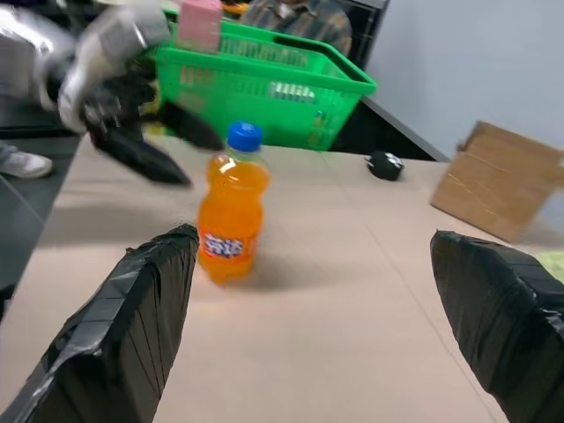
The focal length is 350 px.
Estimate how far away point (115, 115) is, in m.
0.275
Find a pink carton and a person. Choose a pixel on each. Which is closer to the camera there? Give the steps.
Pink carton: at (200, 25), depth: about 56.0 cm
Person: at (295, 18), depth: about 113.3 cm
Compare the depths: 56.0 < 113.3
Closer to the camera: pink carton
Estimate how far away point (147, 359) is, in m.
0.066
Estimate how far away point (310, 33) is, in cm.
109.2
